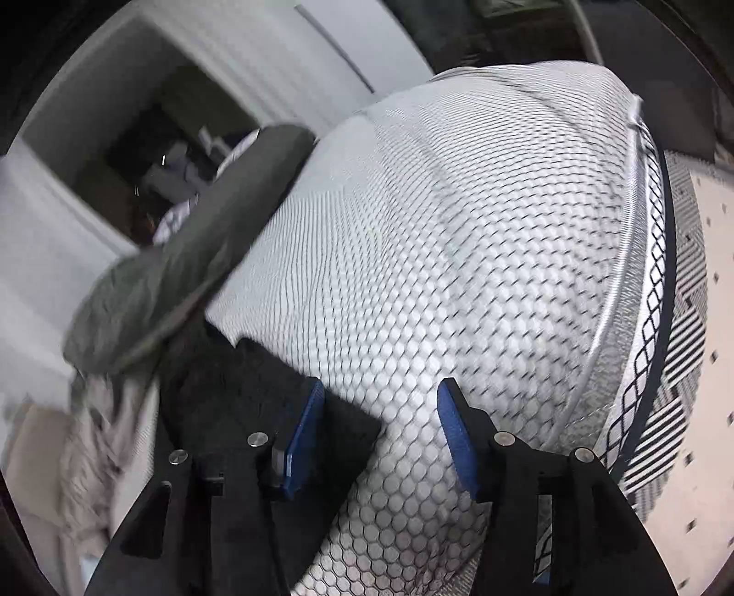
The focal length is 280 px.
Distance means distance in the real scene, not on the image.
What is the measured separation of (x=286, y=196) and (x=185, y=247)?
255 millimetres

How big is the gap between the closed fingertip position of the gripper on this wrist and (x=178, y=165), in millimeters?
4115

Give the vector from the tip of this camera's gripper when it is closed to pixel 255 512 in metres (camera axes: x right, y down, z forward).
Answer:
(-0.028, 0.010, -0.080)

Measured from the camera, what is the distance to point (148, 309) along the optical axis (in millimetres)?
464

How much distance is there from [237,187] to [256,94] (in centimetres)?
145.6

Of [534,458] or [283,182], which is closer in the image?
[534,458]

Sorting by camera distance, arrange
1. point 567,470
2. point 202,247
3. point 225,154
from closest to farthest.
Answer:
point 567,470 < point 202,247 < point 225,154

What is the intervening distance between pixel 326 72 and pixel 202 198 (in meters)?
1.532

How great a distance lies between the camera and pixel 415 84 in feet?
4.157

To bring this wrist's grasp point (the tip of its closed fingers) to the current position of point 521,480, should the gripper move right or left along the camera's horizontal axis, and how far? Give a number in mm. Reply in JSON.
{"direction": "right", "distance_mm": 39}

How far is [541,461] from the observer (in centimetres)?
6.4

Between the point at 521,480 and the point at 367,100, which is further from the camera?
the point at 367,100

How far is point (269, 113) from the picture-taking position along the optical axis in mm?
1439

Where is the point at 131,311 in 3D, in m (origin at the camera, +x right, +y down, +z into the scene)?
(-0.527, -0.001, 0.450)

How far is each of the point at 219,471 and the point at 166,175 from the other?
3905mm

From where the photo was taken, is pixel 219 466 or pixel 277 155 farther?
pixel 277 155

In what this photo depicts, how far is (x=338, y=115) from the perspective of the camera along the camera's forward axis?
1634 mm

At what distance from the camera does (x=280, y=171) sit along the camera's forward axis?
586mm

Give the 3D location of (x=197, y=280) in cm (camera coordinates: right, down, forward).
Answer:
(-36.1, -6.5, 49.8)

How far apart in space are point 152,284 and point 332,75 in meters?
1.731

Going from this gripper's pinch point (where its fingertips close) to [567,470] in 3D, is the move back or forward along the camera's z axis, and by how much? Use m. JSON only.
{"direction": "back", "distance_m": 0.072}

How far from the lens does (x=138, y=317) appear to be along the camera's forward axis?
18.04 inches

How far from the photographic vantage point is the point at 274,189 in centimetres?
56.9

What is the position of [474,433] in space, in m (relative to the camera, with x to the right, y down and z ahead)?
(0.035, 0.042, 0.086)

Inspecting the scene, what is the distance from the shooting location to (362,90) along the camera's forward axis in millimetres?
1416

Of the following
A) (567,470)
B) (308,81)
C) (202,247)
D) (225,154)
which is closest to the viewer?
(567,470)

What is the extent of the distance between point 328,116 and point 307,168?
1431 mm
